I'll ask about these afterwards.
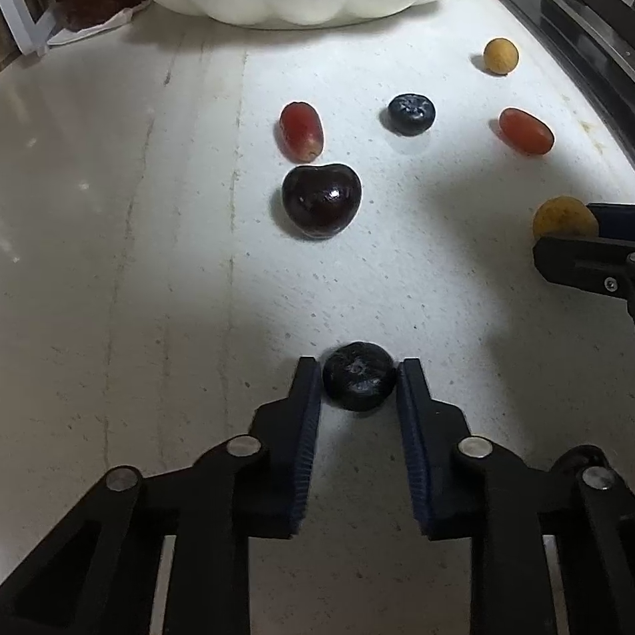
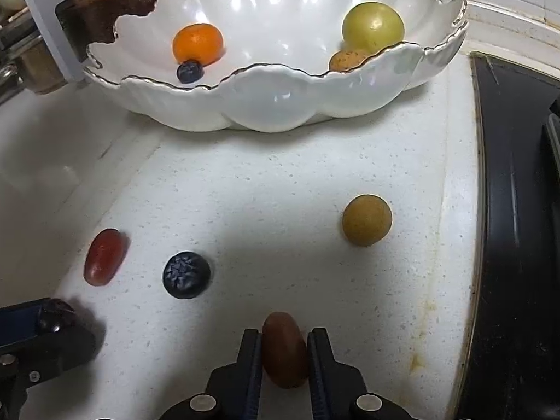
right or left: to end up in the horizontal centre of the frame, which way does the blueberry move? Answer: Right
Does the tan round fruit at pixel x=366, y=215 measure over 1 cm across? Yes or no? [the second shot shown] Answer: Yes
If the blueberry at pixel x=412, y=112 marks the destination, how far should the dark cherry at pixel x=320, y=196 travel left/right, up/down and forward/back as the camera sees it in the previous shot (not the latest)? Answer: Right by 3.8 cm, up by 4.5 cm, forward by 3.5 cm
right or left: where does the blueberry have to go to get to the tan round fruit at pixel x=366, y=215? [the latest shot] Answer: Right
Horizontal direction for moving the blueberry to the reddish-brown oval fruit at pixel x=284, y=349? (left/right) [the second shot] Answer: Right
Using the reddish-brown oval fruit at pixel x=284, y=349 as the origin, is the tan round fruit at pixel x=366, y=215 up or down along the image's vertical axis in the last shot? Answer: Up
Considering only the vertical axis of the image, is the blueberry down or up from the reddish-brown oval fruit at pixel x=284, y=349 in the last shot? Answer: Up
